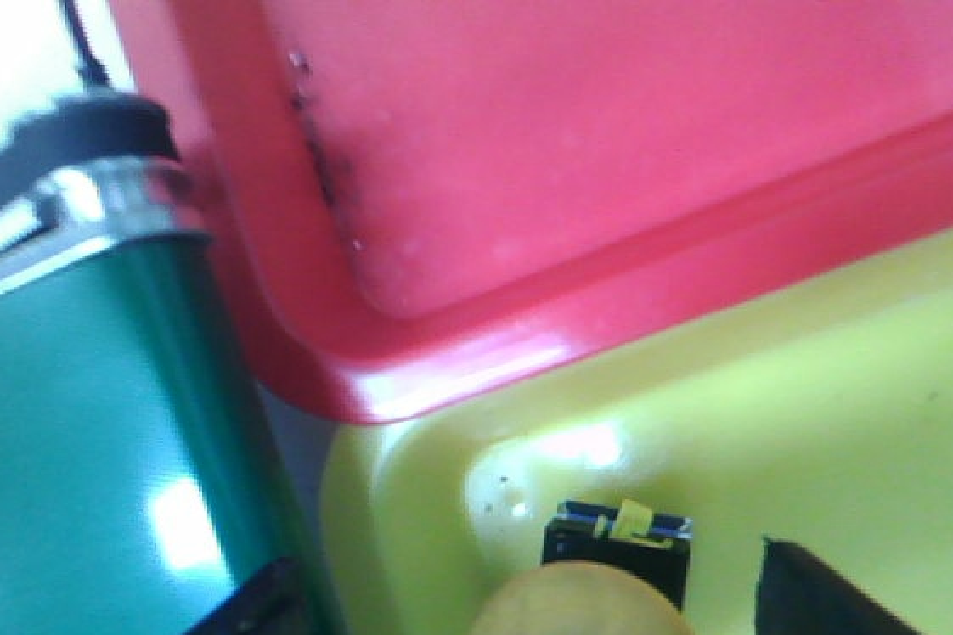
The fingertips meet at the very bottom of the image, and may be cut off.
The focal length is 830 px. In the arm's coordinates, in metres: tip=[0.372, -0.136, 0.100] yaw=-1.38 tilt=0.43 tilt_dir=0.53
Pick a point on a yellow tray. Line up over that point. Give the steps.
Yellow tray: at (872, 415)
Going straight down, the gripper lands at: (554, 604)
Gap right in the picture ≈ 0.062 m
Gap up in the picture ≈ 0.027 m
Picture right, in the arm's axes = (cos(yaw), sin(yaw)) = (cos(-1.38), sin(-1.38)) = (0.190, -0.982)
Picture up, in the arm's axes = (-sin(yaw), cos(yaw)) = (0.982, 0.190)
Move = gap right * picture right + gap up * picture up = 0.062 * (0.190, -0.982) + 0.027 * (0.982, 0.190) = (0.038, -0.056) m
Target = tip + move = (0.372, -0.136) + (0.038, -0.056) = (0.410, -0.192) m
Distance to move = sqrt(0.038^2 + (-0.056)^2) = 0.068 m
Lined up to begin with (within 0.02 m)? 0.068 >= 0.02, so no
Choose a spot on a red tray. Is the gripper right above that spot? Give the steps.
Red tray: at (493, 191)
Going straight down, the gripper lands at: (554, 604)
Gap right in the picture ≈ -0.022 m
Gap up in the picture ≈ 0.083 m
Picture right, in the arm's axes = (cos(yaw), sin(yaw)) = (cos(-1.38), sin(-1.38)) = (0.190, -0.982)
Picture up, in the arm's axes = (-sin(yaw), cos(yaw)) = (0.982, 0.190)
Move = gap right * picture right + gap up * picture up = -0.022 * (0.190, -0.982) + 0.083 * (0.982, 0.190) = (0.077, 0.037) m
Target = tip + move = (0.372, -0.136) + (0.077, 0.037) = (0.449, -0.099) m
Distance to move = sqrt(0.077^2 + 0.037^2) = 0.085 m
Lined up (within 0.02 m)? 0.085 >= 0.02, so no
